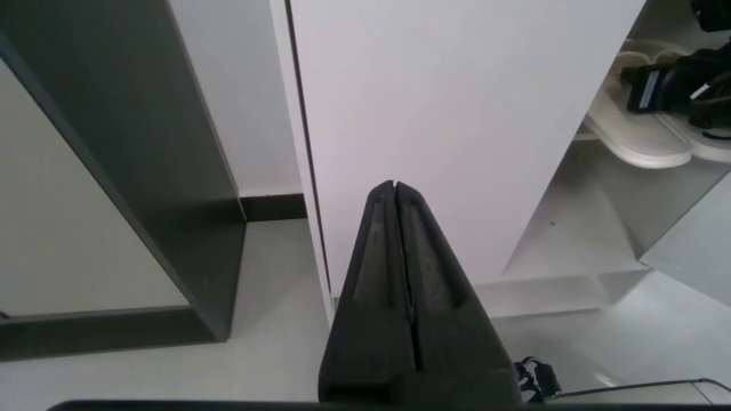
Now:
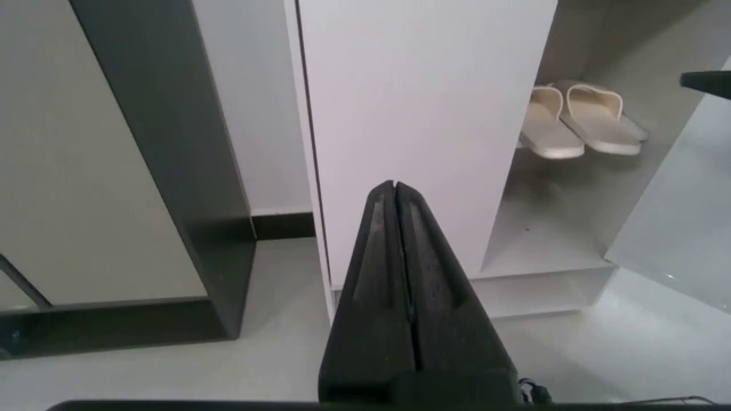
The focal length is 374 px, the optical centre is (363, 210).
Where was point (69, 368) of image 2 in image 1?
[43, 371]
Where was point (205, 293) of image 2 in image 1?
[184, 302]
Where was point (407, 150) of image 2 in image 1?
[428, 153]
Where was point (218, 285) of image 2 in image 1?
[200, 292]
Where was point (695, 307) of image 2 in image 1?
[724, 305]
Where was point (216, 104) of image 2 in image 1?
[189, 72]
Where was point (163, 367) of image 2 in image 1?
[148, 370]
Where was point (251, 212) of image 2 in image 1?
[239, 194]
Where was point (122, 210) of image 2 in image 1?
[73, 222]
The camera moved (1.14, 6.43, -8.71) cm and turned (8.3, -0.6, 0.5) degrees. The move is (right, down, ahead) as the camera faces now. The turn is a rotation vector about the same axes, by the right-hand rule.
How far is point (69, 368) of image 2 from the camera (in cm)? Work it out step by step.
In image 1: (43, 371)
Lens distortion: small
Corrected for the turn = (43, 371) rotated by (-8.3, 0.6, -0.5) degrees = (27, 441)
Disparity in y = 441 − 368 = 73 px
Pixels from centre = 441 − 210 = 231 px
Depth = (focal length × move down − pixels from centre × move ahead) ÷ disparity = (374 × 6.43 − 231 × (-8.71)) ÷ 73 = (2404.82 − (-2012.01)) ÷ 73 = 4416.83 ÷ 73 = 60.5 cm
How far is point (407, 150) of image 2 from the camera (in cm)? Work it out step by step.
In image 1: (428, 153)
Lens distortion: small
Corrected for the turn = (428, 153) rotated by (-8.3, 0.6, -0.5) degrees = (431, 207)
Disparity in y = 207 − 150 = 57 px
Pixels from centre = 207 − 210 = -3 px
Depth = (focal length × move down − pixels from centre × move ahead) ÷ disparity = (374 × 6.43 − (-3) × (-8.71)) ÷ 57 = (2404.82 − 26.13) ÷ 57 = 2378.69 ÷ 57 = 41.7 cm
